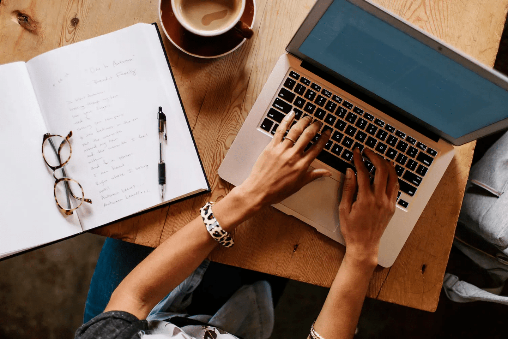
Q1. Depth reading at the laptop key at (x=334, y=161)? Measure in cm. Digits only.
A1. 66.3

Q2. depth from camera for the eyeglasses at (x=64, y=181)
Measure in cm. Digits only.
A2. 66.1

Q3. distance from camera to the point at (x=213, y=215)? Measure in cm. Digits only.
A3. 65.2

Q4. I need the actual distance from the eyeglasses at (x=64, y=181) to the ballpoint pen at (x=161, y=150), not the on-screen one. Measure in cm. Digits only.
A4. 16.1

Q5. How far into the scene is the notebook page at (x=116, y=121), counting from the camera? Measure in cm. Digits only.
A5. 66.7

